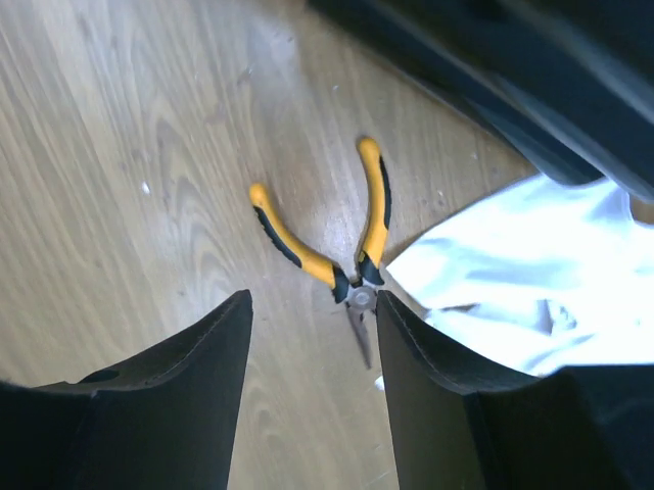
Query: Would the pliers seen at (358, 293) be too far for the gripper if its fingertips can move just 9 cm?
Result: Yes.
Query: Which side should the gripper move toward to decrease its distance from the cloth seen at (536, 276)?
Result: right
